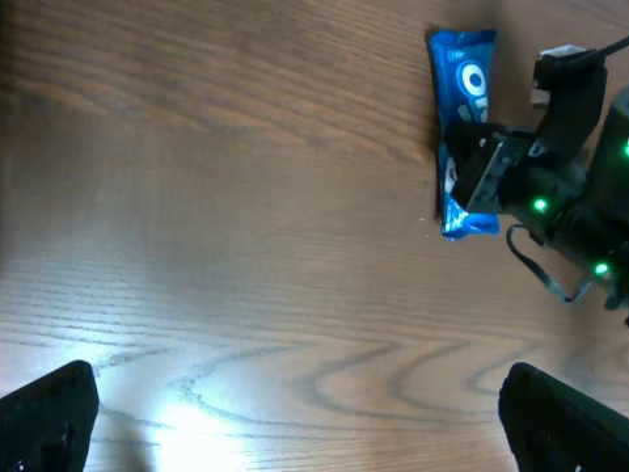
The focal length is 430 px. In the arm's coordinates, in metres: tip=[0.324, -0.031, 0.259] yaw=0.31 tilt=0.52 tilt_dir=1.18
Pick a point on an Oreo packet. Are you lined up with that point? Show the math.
Oreo packet: at (459, 50)
Spot straight below the gripper: (180, 255)
Offset right in the image ≈ 0.249 m
Offset up in the image ≈ 0.188 m
Image right, in the arm's axes = (cos(yaw), sin(yaw)) = (cos(0.31), sin(0.31)) = (0.952, 0.305)
Image up, in the arm's axes = (-sin(yaw), cos(yaw)) = (-0.305, 0.952)
Move = offset right × image right + offset up × image up = 0.249 × (0.952, 0.305) + 0.188 × (-0.305, 0.952) = (0.180, 0.255) m
New position = tip + move = (0.324, -0.031) + (0.180, 0.255) = (0.504, 0.224) m
Length of the move = √(0.180² + 0.255²) = 0.312 m
Lined up (within 0.02 m)? 0.312 ≥ 0.02, so no
